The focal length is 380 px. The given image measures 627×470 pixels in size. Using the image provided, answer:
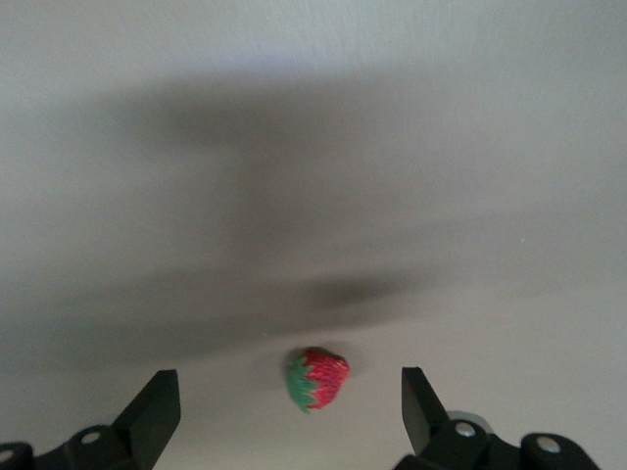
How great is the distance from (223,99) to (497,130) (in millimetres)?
122

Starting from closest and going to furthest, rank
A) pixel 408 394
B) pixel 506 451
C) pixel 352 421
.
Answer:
pixel 506 451 → pixel 408 394 → pixel 352 421

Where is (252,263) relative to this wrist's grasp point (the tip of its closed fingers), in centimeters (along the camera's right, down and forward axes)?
(-2.2, -4.6, 3.3)

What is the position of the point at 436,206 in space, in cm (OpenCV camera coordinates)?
(5.9, -1.5, 18.5)

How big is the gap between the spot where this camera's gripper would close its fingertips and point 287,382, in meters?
0.075

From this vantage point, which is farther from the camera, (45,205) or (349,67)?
(45,205)

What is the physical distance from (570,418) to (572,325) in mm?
81

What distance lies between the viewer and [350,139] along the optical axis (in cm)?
17.0

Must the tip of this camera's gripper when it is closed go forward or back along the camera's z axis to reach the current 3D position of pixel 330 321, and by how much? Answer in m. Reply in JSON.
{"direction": "forward", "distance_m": 0.050}

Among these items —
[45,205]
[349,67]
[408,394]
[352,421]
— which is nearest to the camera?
[408,394]

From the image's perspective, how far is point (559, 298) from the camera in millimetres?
209

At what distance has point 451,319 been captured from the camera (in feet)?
0.704

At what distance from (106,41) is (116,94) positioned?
0.066ft

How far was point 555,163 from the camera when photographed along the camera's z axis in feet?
0.579

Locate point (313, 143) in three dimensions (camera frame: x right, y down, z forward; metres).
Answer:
(-0.001, -0.042, 0.171)

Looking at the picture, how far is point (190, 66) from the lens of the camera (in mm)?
156

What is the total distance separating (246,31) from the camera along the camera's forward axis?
15.1 centimetres

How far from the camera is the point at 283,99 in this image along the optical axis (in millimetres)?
162

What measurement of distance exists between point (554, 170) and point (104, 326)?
247 millimetres

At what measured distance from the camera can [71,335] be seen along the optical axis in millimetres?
213

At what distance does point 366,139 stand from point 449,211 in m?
0.055

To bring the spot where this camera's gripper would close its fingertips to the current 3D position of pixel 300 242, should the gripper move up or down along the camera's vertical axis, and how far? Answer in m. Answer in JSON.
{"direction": "up", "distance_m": 0.057}

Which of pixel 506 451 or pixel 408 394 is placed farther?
pixel 408 394

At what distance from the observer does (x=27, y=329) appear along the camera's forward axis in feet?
0.690

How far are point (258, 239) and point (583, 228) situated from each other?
16.5 centimetres

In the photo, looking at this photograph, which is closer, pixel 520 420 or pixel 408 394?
pixel 408 394

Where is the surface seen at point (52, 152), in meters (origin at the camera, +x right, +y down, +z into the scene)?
(-0.119, -0.038, 0.169)
